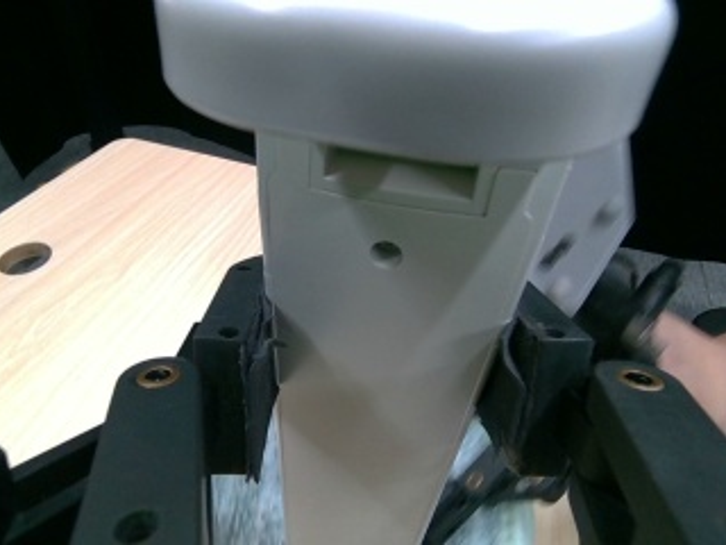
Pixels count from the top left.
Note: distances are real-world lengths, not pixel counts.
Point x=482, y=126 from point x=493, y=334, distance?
44 mm
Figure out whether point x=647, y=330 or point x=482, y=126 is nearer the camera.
point x=482, y=126
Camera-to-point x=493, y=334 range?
83 mm
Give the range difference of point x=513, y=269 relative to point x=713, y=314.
-356 mm
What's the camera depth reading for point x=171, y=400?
62 mm
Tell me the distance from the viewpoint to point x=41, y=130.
1377 mm
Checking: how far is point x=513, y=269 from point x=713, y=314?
448 mm
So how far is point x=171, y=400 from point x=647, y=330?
178 mm
